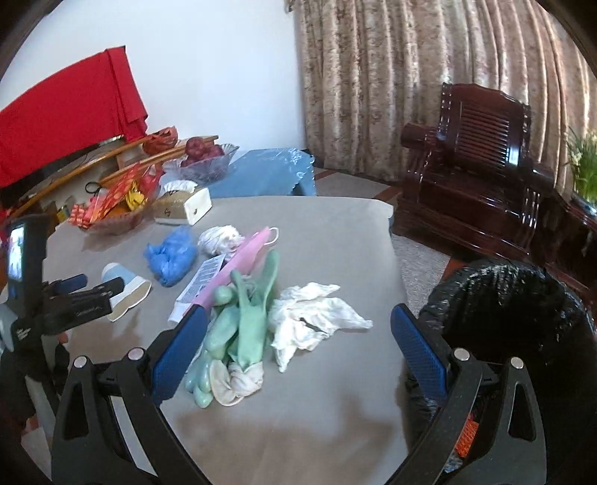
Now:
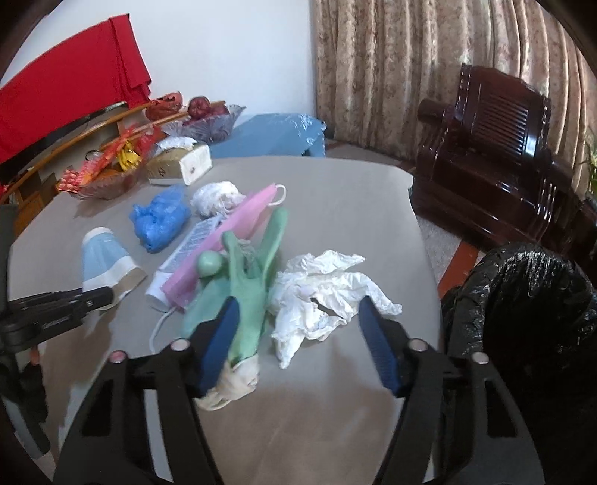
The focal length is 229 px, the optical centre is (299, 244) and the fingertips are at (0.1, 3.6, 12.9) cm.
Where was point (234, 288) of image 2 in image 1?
[243, 313]
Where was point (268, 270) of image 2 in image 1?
[267, 299]
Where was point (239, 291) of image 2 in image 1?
[246, 315]
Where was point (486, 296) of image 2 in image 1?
[444, 309]
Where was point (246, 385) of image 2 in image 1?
[255, 384]
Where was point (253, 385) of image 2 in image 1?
[259, 384]
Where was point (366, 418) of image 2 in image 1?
[346, 409]
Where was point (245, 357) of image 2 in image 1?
[253, 363]
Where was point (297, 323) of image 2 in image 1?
[290, 336]
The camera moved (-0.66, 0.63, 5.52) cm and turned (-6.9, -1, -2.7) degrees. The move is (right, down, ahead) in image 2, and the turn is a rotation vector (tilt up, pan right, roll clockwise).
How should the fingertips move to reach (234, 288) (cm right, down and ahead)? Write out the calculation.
Match in image 1: (243, 313)
Lens distortion: too large to triangulate
Estimated depth ≈ 13.6 cm
Right of the camera ≈ -4.1 cm
Down from the camera ≈ 2.8 cm
From the fingertips = (right, down, depth) - fingertips = (-4.1, 2.8, 13.6) - (0.1, 3.6, 12.9) = (-4.2, -0.8, 0.7) cm
Between the fingers? maybe
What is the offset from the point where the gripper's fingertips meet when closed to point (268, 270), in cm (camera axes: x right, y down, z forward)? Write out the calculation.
Match in image 1: (267, 299)
Lens distortion: small
Corrected for the turn = (267, 299) rotated by (6.9, 1, 2.7) degrees = (270, 269)
Parallax in x = 270 - 268 = 2 px, too small to triangulate
Estimated depth ≈ 15.6 cm
Right of the camera = (x - centre x) × depth / focal length = (268 - 299) × 15.6 / 229 = -2.1 cm
Down from the camera = (y - centre y) × depth / focal length = (270 - 244) × 15.6 / 229 = 1.8 cm
From the fingertips = (right, down, depth) - fingertips = (-2.1, 1.8, 15.6) - (0.1, 3.6, 12.9) = (-2.2, -1.8, 2.7) cm
Between the fingers? no
